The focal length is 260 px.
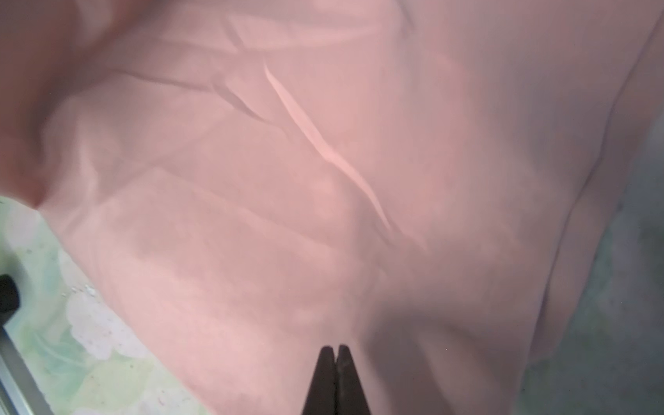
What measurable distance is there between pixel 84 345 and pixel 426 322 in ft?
0.70

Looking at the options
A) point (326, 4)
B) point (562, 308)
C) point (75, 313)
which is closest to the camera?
point (562, 308)

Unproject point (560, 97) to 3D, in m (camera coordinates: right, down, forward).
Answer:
(0.107, -0.049, 0.124)

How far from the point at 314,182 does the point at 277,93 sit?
0.05 meters

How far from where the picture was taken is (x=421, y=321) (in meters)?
0.13

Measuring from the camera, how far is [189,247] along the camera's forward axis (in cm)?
13.7

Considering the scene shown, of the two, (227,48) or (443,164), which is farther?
(227,48)

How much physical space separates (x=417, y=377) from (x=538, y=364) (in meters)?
0.05

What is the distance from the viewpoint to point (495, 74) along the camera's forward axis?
0.13 m

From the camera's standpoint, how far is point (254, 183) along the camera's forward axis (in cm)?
14.2

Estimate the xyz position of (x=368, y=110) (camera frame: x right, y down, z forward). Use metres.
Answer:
(0.019, -0.047, 0.138)

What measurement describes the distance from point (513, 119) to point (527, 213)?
0.04m

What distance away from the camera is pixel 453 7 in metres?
0.14

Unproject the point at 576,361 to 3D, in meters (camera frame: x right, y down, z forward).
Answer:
(0.106, 0.063, 0.115)

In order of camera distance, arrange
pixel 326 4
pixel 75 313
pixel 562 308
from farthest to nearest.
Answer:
pixel 75 313 → pixel 326 4 → pixel 562 308

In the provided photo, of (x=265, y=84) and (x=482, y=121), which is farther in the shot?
(x=265, y=84)

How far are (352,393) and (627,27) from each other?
186mm

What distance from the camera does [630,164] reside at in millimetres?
116

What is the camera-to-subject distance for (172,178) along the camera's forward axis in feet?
0.48

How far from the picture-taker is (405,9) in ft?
0.46

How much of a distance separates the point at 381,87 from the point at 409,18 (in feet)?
0.12

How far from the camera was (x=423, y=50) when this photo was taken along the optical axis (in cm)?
13.7

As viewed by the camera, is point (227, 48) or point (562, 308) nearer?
point (562, 308)
